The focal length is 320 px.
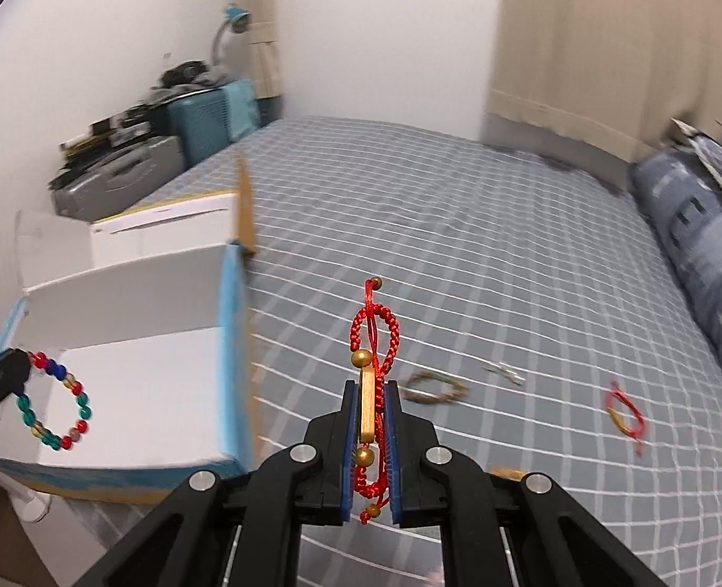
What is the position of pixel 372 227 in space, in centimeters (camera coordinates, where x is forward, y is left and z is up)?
(62.2, -2.1, 12.9)

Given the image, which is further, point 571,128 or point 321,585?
point 571,128

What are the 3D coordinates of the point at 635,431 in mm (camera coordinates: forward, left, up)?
(263, -341, -167)

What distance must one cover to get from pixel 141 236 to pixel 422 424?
60.2cm

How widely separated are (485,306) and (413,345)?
14.4 centimetres

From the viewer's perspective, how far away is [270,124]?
3.793ft

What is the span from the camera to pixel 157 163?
32.52 inches

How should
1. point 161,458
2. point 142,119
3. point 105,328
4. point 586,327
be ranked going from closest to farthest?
1. point 161,458
2. point 105,328
3. point 586,327
4. point 142,119

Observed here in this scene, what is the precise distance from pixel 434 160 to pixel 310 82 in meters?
0.66

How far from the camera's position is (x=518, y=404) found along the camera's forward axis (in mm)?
316

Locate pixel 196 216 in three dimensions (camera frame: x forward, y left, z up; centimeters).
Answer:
(51.5, 29.4, 14.0)

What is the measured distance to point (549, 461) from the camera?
0.848 feet

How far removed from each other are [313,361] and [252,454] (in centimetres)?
14.6

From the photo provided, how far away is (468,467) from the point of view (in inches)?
2.54

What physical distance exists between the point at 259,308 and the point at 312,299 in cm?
7.3

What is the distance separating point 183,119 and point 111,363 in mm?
908

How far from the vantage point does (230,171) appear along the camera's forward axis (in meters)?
0.87

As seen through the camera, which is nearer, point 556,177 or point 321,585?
point 321,585

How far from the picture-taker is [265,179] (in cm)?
81.4

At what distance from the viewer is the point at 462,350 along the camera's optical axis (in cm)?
38.2

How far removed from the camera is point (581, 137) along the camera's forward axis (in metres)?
0.75

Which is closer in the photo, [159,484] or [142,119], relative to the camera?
[159,484]

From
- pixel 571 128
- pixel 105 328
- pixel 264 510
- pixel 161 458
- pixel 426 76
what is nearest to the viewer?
pixel 264 510
